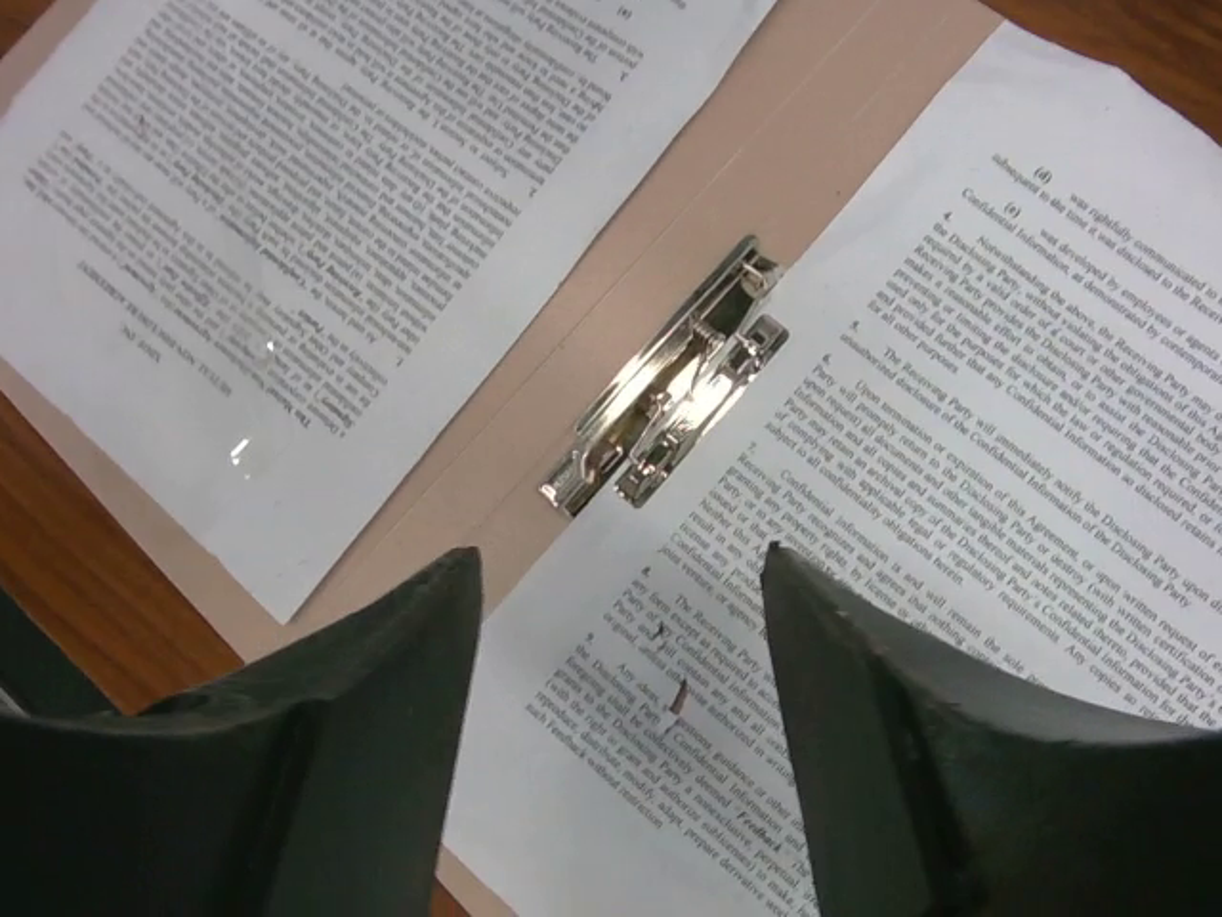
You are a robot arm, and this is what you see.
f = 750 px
1. Could you tell me whether the small silver metal clip at pixel (694, 371) would fit into a gap 6 centimeters wide? Reply YES or NO.
YES
2. What size is the small silver metal clip at pixel (694, 371) along its longest edge in cm?
~9.8 centimeters
3. How far off is the small silver metal clip at pixel (694, 371) from the folder at pixel (829, 85) in cm?
~10.1 centimeters
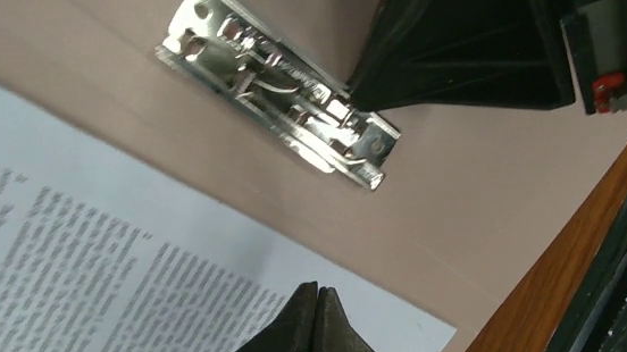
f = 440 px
4. Could you tell me whether the silver clip at pixel (217, 42) would fit into a gap 5 centimeters wide? Reply YES or NO.
YES
5. What size is the silver clip at pixel (217, 42) along its longest edge in cm?
~10.0 centimeters
